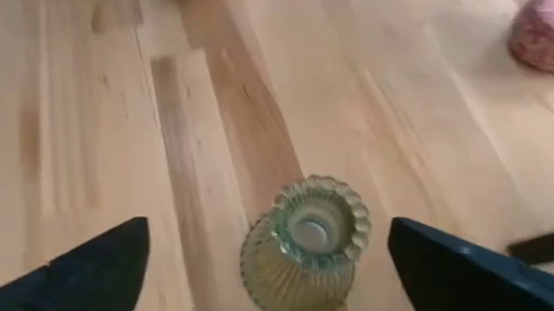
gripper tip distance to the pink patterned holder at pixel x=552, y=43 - 10 inches
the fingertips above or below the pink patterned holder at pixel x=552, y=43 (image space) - below
